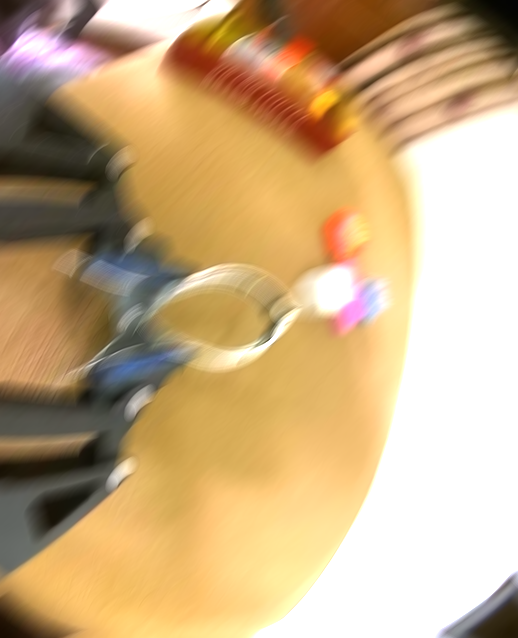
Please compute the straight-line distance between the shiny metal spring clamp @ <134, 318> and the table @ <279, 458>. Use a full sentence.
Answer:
From the shiny metal spring clamp @ <134, 318> to the table @ <279, 458> it is 181 millimetres.
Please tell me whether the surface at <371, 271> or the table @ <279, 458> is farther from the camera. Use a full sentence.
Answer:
Of the surface at <371, 271> and the table @ <279, 458>, the one farther from the camera is the surface at <371, 271>.
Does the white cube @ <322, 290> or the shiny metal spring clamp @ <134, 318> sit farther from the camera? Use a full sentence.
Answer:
Between the white cube @ <322, 290> and the shiny metal spring clamp @ <134, 318>, the greater distance from the camera belongs to the white cube.
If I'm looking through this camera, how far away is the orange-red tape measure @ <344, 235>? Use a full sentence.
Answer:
The depth at the orange-red tape measure @ <344, 235> is 249 millimetres.
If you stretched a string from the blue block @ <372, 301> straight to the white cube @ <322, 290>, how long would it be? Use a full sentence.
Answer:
The vector from the blue block @ <372, 301> to the white cube @ <322, 290> has a length of 95 millimetres.
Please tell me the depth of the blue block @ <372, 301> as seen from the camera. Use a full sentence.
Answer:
The blue block @ <372, 301> is at a depth of 255 millimetres.
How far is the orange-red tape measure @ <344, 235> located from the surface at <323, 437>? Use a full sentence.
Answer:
The straight-line distance between the orange-red tape measure @ <344, 235> and the surface at <323, 437> is 222 millimetres.
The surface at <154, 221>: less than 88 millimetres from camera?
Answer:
Nope.
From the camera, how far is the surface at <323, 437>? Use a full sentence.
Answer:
The camera sees the surface at <323, 437> at a depth of 229 millimetres.
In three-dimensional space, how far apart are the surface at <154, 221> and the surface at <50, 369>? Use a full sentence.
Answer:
The Euclidean distance from the surface at <154, 221> to the surface at <50, 369> measures 126 millimetres.
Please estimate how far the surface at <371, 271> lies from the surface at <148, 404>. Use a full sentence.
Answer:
The direct distance between the surface at <371, 271> and the surface at <148, 404> works out to 314 millimetres.
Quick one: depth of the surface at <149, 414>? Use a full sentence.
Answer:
The camera sees the surface at <149, 414> at a depth of 145 millimetres.
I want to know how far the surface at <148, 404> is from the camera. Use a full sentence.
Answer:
The depth of the surface at <148, 404> is 146 millimetres.
